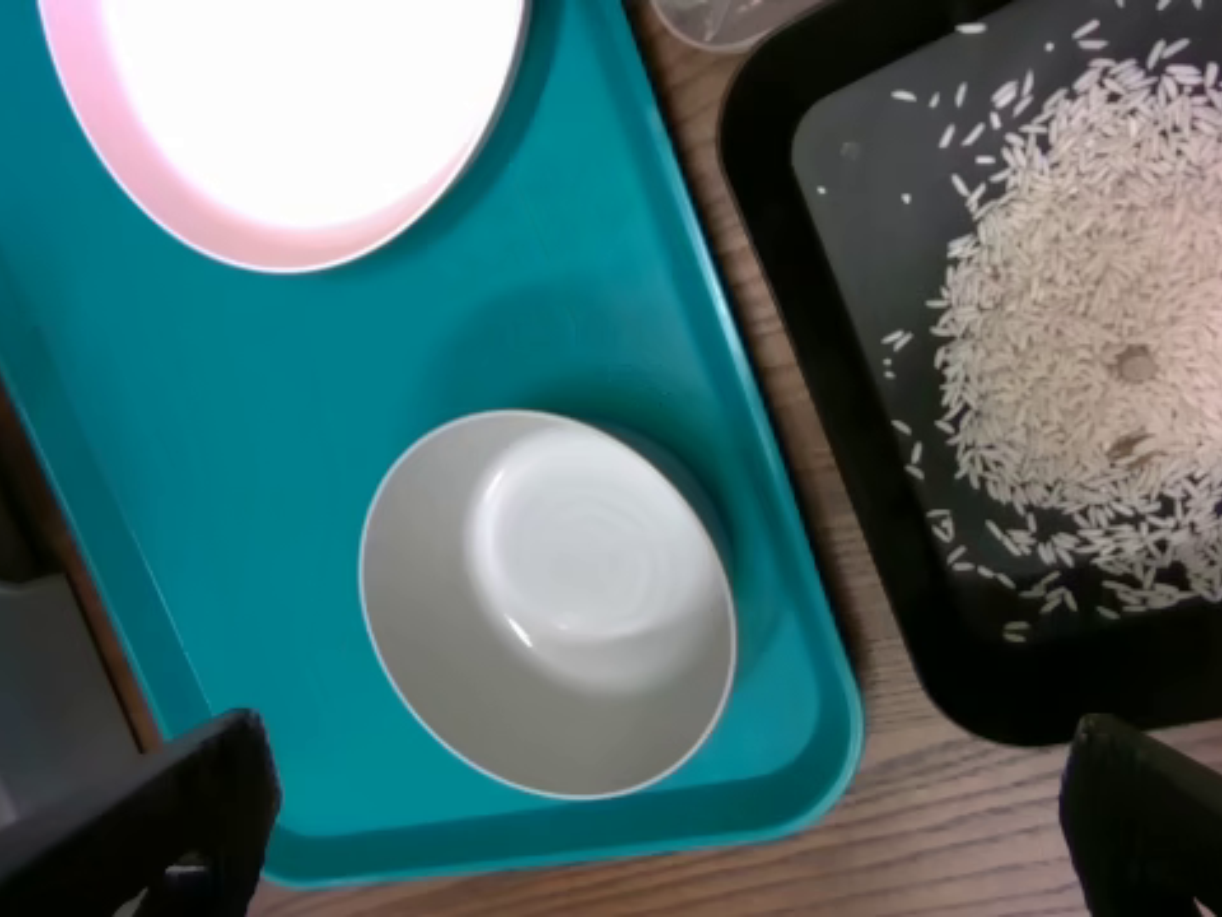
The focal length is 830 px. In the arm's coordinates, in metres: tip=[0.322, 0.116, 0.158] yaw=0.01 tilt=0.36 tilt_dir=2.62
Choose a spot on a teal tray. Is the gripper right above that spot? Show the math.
Teal tray: pixel (227, 390)
Going straight down, the gripper lands at: (831, 454)
Gap right in the picture ≈ -0.234 m
Gap up in the picture ≈ 0.001 m
Picture right, in the arm's axes = (cos(yaw), sin(yaw)) = (cos(0.01), sin(0.01)) = (1.000, 0.010)
Picture up, in the arm's axes = (-sin(yaw), cos(yaw)) = (-0.010, 1.000)
Move = gap right × picture right + gap up × picture up = -0.234 × (1.000, 0.010) + 0.001 × (-0.010, 1.000) = (-0.234, -0.001) m
New position = tip + move = (0.322, 0.116) + (-0.234, -0.001) = (0.088, 0.115) m
Distance to move = √((-0.234)² + (-0.001)²) = 0.234 m
Lined up (within 0.02 m)? 0.234 ≥ 0.02, so no
